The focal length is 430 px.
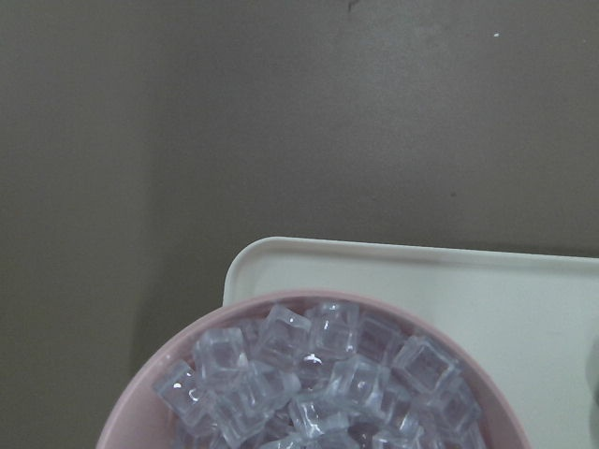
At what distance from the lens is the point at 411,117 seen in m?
0.31

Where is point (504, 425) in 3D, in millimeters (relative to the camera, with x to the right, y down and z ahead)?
(92, 91, 195)

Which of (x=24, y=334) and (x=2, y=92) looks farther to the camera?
(x=2, y=92)

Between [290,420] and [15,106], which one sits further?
[15,106]

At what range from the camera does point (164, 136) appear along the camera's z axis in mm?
318

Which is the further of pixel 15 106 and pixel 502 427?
pixel 15 106

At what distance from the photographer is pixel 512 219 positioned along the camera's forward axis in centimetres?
29.5

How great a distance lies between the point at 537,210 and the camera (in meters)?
0.29

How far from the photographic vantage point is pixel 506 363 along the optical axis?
28.1 cm

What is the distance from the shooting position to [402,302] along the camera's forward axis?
0.953 ft

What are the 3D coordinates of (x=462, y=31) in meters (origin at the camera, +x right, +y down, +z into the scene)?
(0.118, -0.140, 0.315)

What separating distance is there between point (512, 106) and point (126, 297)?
0.30 meters

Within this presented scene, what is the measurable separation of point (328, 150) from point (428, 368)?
16.4cm

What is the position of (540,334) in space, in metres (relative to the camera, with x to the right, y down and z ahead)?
(0.157, 0.073, 0.282)

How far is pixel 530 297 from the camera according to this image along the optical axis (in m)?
0.29

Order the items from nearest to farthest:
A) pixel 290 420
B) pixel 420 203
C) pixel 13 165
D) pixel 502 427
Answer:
pixel 502 427 → pixel 290 420 → pixel 420 203 → pixel 13 165

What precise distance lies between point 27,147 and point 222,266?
0.17 m

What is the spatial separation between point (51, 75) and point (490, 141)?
0.33 meters

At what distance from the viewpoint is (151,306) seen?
0.30 m

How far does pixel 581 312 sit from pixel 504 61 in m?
0.18

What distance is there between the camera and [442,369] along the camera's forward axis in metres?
0.21

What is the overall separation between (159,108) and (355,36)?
15.4 cm

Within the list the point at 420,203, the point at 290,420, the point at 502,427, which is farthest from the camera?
the point at 420,203
